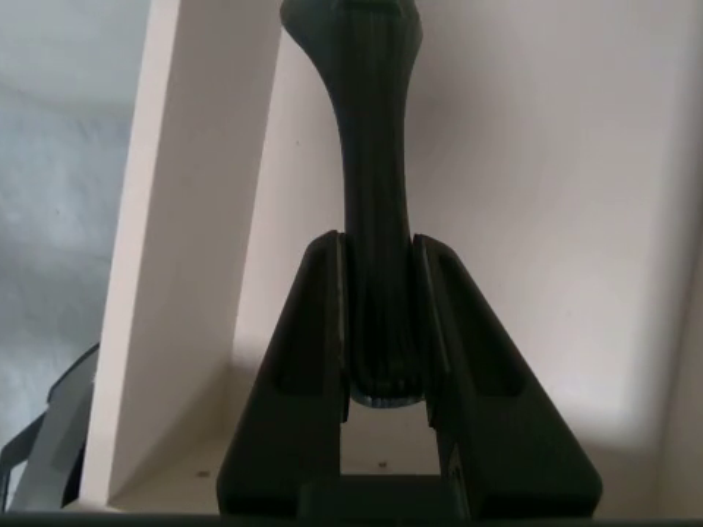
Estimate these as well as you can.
By my estimate, pixel (x=150, y=413) is 291 mm from the camera.
The z-distance from the camera to pixel (x=192, y=245) is 313 mm.
The 3D distance between pixel (x=192, y=245) and pixel (x=325, y=183) comes to 128 mm.
Between pixel (x=457, y=35) and pixel (x=153, y=85), the more distant from the lens is pixel (x=457, y=35).
Of pixel (x=145, y=100) and pixel (x=491, y=107), nearest the camera position is pixel (x=145, y=100).
